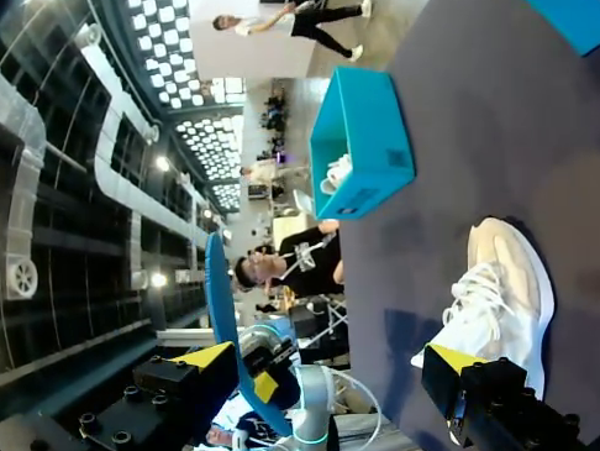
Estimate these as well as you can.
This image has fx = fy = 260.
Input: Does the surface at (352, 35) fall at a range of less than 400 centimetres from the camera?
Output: yes
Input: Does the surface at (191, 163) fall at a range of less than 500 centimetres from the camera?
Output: no
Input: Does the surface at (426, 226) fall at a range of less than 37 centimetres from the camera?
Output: no
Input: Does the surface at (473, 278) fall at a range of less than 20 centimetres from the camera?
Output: no
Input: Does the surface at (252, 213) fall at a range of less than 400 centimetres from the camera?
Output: no
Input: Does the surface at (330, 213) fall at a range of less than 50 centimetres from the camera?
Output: no
